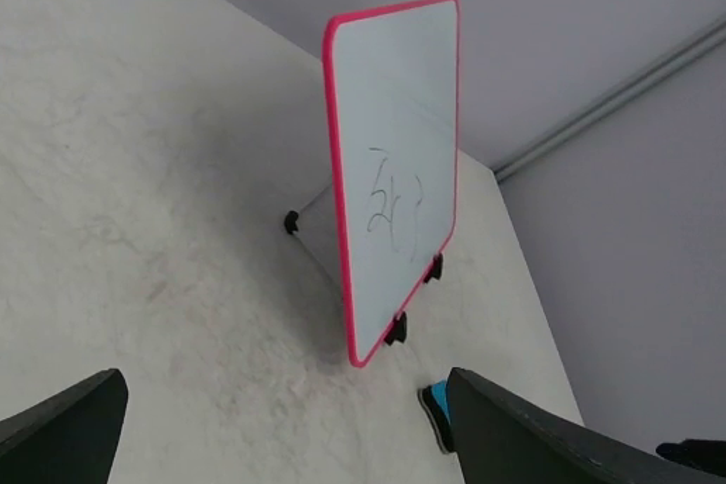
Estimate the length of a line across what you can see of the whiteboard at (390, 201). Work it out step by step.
True size: about 27.9 cm
Edge pixels: (390, 6), (390, 327)
Size in pixels = 327 - 6 = 321 px
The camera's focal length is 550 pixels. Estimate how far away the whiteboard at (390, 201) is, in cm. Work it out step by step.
Depth = focal length * true size / size in pixels = 550 * 27.9 / 321 = 47.8 cm
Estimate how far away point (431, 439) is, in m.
0.56
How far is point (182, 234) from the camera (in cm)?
45.0
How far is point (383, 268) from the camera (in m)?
0.50
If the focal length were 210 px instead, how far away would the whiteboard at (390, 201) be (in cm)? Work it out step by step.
Depth = focal length * true size / size in pixels = 210 * 27.9 / 321 = 18.3 cm
